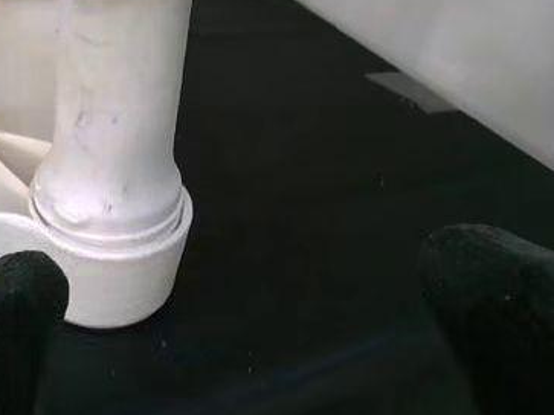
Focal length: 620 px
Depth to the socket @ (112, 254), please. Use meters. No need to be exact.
about 0.21 meters
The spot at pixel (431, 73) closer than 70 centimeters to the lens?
yes
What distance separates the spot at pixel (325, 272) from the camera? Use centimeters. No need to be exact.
about 29 centimeters
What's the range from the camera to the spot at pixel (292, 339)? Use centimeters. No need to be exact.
about 25 centimeters
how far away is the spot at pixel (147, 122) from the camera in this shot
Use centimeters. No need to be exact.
about 19 centimeters
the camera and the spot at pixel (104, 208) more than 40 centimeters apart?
no
